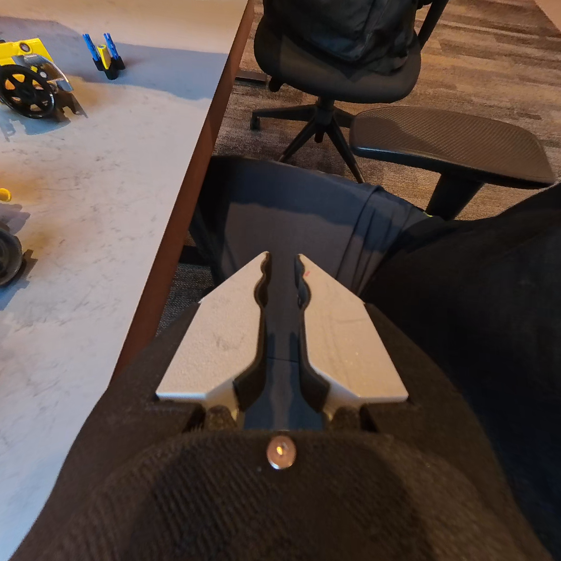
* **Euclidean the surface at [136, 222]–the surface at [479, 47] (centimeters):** 296
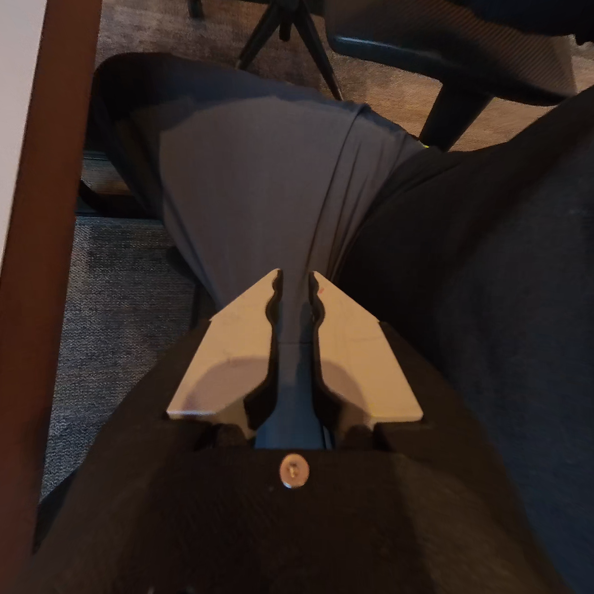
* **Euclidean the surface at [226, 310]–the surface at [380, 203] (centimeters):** 17
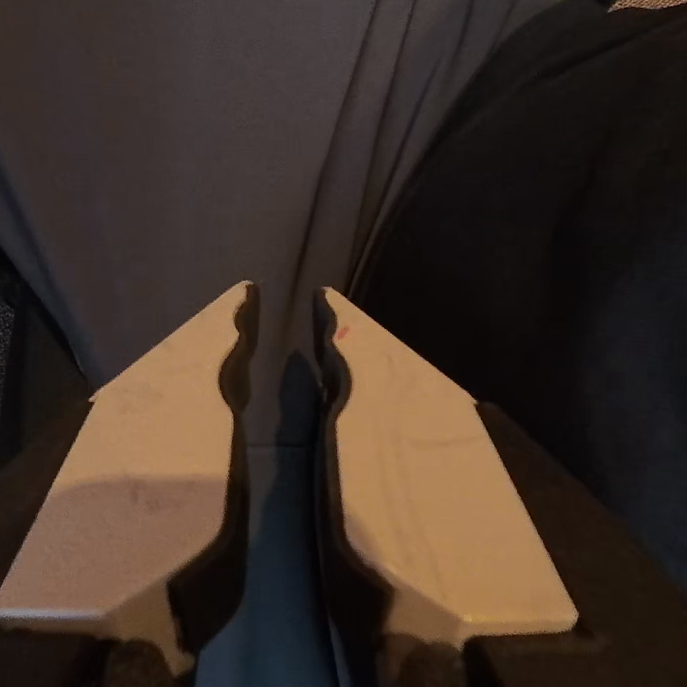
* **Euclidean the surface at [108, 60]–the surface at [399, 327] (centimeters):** 14
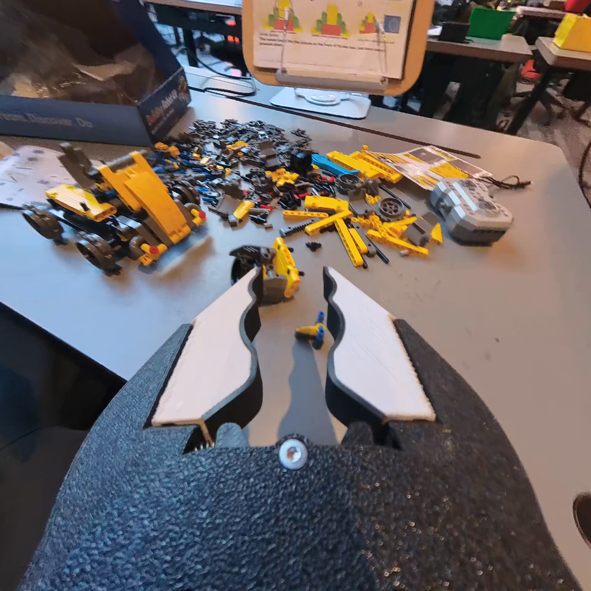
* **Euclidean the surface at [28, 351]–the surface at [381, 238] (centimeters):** 44
